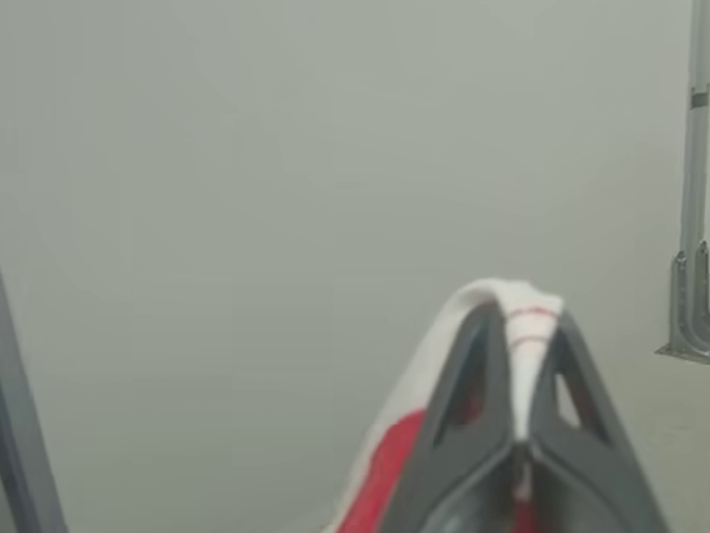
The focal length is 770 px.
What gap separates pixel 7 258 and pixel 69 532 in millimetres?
231

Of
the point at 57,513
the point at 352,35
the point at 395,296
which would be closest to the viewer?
the point at 57,513

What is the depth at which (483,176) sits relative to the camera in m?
0.885

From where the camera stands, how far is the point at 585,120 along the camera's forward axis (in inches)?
38.57

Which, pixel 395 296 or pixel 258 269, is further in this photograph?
pixel 395 296

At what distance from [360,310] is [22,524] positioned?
13.42 inches

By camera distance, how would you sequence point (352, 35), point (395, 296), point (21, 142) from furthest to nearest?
point (395, 296) > point (352, 35) > point (21, 142)

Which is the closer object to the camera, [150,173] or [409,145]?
[150,173]

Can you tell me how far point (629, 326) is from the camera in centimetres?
115.4

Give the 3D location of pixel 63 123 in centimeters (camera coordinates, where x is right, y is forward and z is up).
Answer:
(-20.4, 61.2, 10.3)

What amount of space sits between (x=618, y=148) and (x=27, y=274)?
0.755 meters

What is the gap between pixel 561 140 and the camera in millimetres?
959

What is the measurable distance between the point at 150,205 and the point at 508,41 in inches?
17.39

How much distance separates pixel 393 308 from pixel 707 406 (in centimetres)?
37.7

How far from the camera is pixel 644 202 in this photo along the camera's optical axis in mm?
1115

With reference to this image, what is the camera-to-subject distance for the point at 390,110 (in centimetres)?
78.7

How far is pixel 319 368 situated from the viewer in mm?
797

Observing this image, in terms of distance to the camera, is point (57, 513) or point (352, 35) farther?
point (352, 35)

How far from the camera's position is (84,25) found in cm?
60.6

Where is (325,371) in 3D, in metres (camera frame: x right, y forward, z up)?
(-0.026, 0.803, -0.107)

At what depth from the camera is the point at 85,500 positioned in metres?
0.681

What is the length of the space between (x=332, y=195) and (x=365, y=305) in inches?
4.91

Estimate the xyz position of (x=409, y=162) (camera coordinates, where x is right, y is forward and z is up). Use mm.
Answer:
(59, 817, 108)
